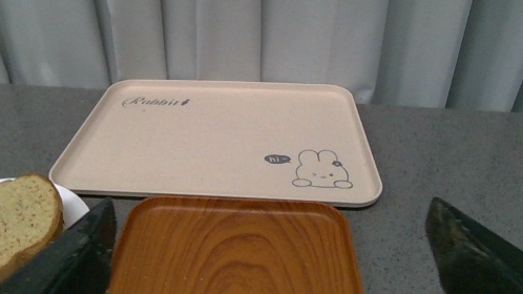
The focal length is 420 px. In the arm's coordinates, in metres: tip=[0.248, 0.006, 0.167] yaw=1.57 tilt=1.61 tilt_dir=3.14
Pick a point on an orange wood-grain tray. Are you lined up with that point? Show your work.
Orange wood-grain tray: at (220, 277)
Going straight down, the gripper lands: below the picture
Offset right in the picture ≈ -0.023 m
Offset up in the picture ≈ 0.182 m
Picture right, in the arm's axes = (cos(yaw), sin(yaw)) = (cos(1.57), sin(1.57)) = (0.001, 1.000)
Picture up, in the arm's axes = (-sin(yaw), cos(yaw)) = (-1.000, 0.001)
Move = offset right × picture right + offset up × picture up = -0.023 × (0.001, 1.000) + 0.182 × (-1.000, 0.001) = (-0.182, -0.023) m
Target = tip + move = (0.248, 0.006) + (-0.182, -0.023) = (0.066, -0.017) m
Distance to move = √((-0.182)² + (-0.023)²) = 0.183 m
Lined up (within 0.02 m)? 0.183 ≥ 0.02, so no
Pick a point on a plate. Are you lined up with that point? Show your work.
Plate: at (75, 208)
Going straight down, the gripper lands: below the picture
Offset right in the picture ≈ -0.162 m
Offset up in the picture ≈ 0.234 m
Picture right, in the arm's axes = (cos(yaw), sin(yaw)) = (cos(1.57), sin(1.57)) = (0.001, 1.000)
Picture up, in the arm's axes = (-sin(yaw), cos(yaw)) = (-1.000, 0.001)
Move = offset right × picture right + offset up × picture up = -0.162 × (0.001, 1.000) + 0.234 × (-1.000, 0.001) = (-0.234, -0.162) m
Target = tip + move = (0.248, 0.006) + (-0.234, -0.162) = (0.014, -0.156) m
Distance to move = √((-0.234)² + (-0.162)²) = 0.285 m
Lined up (within 0.02 m)? 0.285 ≥ 0.02, so no
